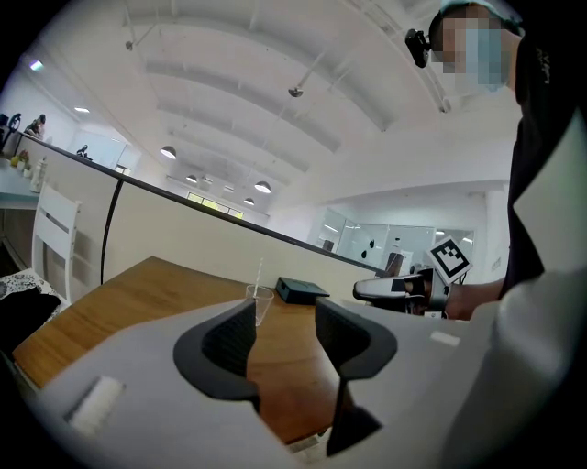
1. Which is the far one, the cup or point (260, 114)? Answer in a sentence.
Point (260, 114) is further.
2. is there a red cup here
No.
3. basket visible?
No.
